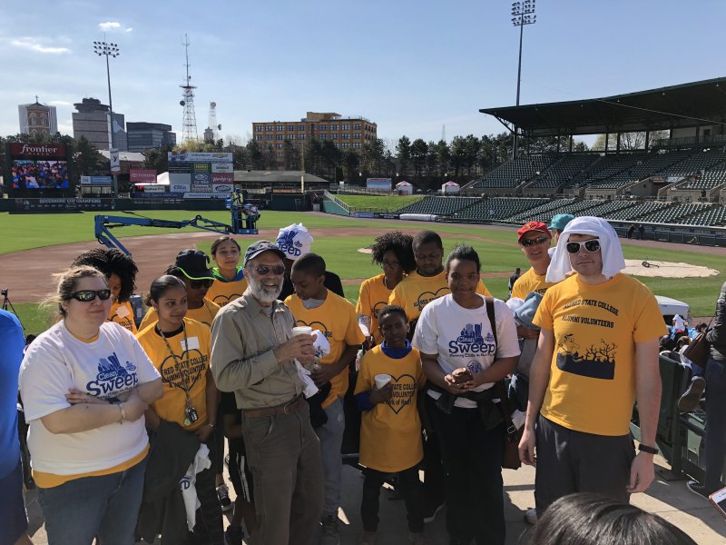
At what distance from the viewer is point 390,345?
3.88 meters

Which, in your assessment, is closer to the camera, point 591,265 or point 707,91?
point 591,265

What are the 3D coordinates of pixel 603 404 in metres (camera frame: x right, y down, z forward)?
(1.43, 0.78, 2.84)

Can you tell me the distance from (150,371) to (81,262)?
5.94 feet

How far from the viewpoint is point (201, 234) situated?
33719 millimetres

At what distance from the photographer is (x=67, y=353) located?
8.45ft

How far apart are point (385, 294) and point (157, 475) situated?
9.17 feet

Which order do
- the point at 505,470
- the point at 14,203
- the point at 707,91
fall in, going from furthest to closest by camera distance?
the point at 14,203 → the point at 707,91 → the point at 505,470

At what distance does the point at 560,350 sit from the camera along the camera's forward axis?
9.85 feet

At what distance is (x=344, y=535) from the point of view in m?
3.77

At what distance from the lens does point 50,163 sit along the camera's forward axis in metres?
55.7

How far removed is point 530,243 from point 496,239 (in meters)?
28.5

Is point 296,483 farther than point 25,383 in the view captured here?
Yes

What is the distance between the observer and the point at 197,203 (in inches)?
2399

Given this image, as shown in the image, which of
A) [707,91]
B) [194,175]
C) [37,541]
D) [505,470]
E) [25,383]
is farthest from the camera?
[194,175]

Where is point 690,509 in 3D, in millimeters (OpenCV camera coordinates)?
(2703, 1953, 3947)

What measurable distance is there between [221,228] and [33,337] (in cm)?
1880

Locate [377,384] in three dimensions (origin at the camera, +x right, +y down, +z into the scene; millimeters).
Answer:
(115, 862, 3676)

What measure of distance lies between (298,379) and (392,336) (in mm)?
955

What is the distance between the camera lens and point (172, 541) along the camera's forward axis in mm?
3203

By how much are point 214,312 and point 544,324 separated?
282 centimetres

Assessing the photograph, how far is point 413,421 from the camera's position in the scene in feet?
12.3

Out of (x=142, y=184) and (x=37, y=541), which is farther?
(x=142, y=184)
